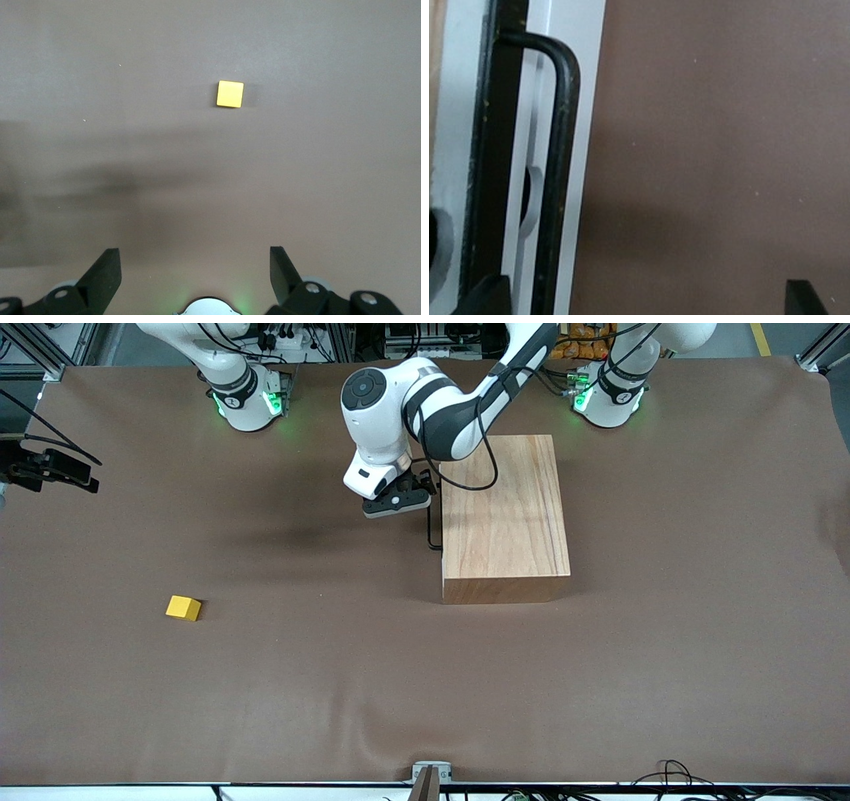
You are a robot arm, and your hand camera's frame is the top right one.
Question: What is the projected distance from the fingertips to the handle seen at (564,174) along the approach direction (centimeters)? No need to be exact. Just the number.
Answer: 4

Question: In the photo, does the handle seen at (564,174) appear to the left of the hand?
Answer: Yes.

